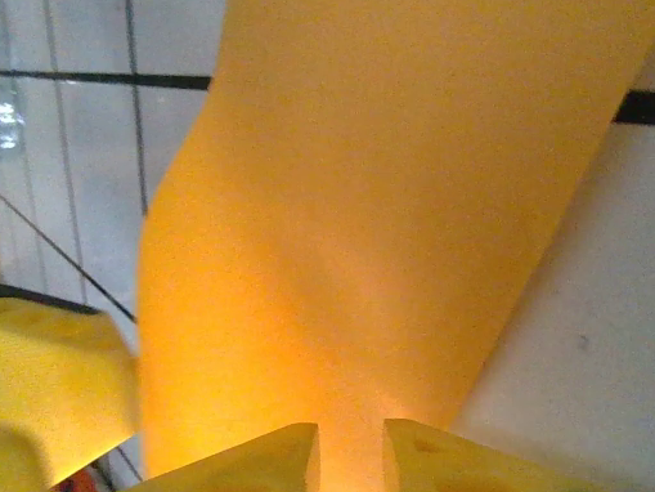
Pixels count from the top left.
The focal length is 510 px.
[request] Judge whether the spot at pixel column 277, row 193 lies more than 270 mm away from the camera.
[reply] No.
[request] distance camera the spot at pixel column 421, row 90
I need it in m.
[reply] About 0.086 m.
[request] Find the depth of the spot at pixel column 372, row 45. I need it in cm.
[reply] About 9.2 cm.
